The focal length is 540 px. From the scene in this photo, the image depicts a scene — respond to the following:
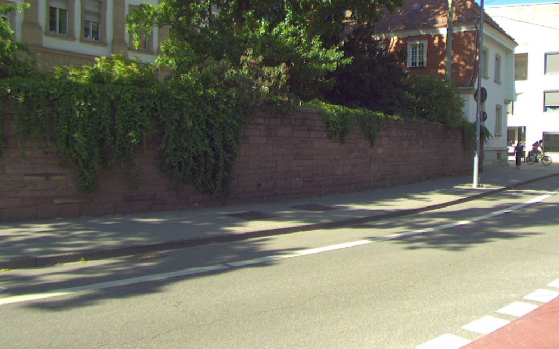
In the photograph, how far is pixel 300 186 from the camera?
14645 millimetres

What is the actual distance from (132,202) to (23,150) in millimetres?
2313

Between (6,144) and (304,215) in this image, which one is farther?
(304,215)

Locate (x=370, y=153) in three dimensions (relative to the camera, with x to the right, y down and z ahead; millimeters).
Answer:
(2961, -661, 17428)

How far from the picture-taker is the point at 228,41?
17.3 m

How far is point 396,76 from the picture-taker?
69.5 ft

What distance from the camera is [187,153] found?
11629mm

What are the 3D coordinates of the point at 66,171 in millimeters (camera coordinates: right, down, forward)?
(-4057, -58, 10468)

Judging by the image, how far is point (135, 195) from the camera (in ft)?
37.2

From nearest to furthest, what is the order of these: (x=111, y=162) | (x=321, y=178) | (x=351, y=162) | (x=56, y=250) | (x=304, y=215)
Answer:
1. (x=56, y=250)
2. (x=111, y=162)
3. (x=304, y=215)
4. (x=321, y=178)
5. (x=351, y=162)

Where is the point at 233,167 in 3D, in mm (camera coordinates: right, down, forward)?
(-1074, -177, 12816)

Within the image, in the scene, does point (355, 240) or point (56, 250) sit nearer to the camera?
point (56, 250)

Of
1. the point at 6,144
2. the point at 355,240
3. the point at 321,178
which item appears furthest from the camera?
the point at 321,178

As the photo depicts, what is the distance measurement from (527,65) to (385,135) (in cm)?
3680

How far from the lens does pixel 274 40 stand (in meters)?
17.1

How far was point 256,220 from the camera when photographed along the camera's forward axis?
35.2 feet

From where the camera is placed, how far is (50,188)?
34.0ft

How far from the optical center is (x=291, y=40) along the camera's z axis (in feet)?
53.6

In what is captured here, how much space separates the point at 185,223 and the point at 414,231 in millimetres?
4312

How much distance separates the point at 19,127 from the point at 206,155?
12.3 feet

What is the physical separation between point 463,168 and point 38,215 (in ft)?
65.7

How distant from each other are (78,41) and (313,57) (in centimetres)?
2108

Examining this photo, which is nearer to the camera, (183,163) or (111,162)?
(111,162)
